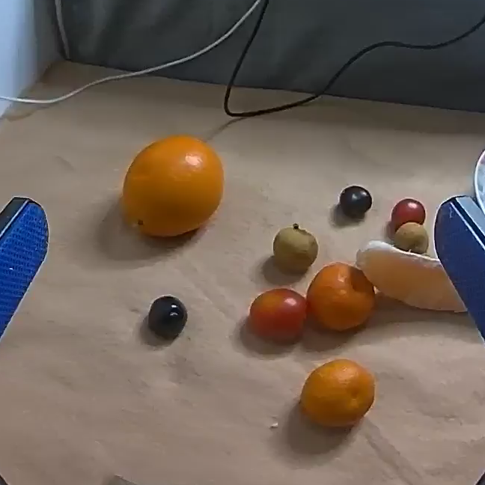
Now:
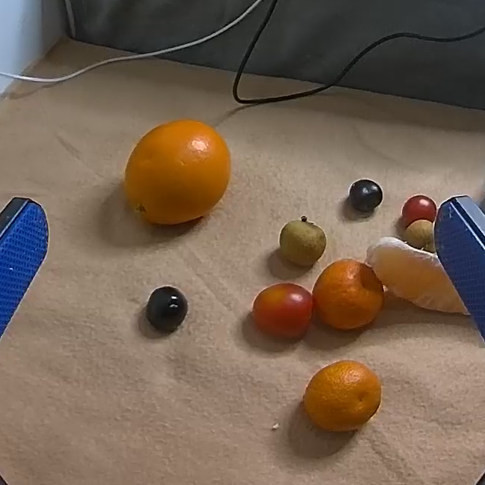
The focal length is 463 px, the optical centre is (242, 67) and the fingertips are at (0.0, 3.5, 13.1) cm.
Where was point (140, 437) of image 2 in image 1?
[142, 438]
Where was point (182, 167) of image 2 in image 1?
[177, 181]
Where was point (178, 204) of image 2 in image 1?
[173, 216]
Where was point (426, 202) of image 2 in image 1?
[414, 205]
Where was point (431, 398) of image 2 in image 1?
[424, 392]
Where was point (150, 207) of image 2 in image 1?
[148, 221]
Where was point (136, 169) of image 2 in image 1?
[132, 185]
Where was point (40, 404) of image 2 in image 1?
[43, 410]
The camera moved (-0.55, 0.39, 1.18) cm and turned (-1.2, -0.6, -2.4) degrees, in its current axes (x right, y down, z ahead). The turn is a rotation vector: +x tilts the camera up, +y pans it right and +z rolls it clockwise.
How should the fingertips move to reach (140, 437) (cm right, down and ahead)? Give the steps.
Same point in image 1: (142, 438)
Lens distortion: too large to triangulate
Depth ≈ 16.1 cm
Right of the camera ≈ -4.8 cm
Down from the camera ≈ 17.4 cm
Offset = (right, down, depth) − fingertips = (-4.8, 17.4, 16.1) − (0.0, 3.5, 13.1) = (-4.8, 13.9, 3.0) cm
Between the fingers? no
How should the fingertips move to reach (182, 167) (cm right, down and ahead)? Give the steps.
Same point in image 1: (177, 181)
Lens distortion: small
Corrected for the turn = (177, 181) rotated by (1.2, 0.6, 2.4) degrees = (178, 168)
Parallax in x = 178 − 182 = -4 px, too small to triangulate
Depth ≈ 27.0 cm
Right of the camera ≈ -3.5 cm
Down from the camera ≈ 6.0 cm
Offset = (right, down, depth) − fingertips = (-3.5, 6.0, 27.0) − (0.0, 3.5, 13.1) = (-3.5, 2.5, 13.9) cm
Between the fingers? no
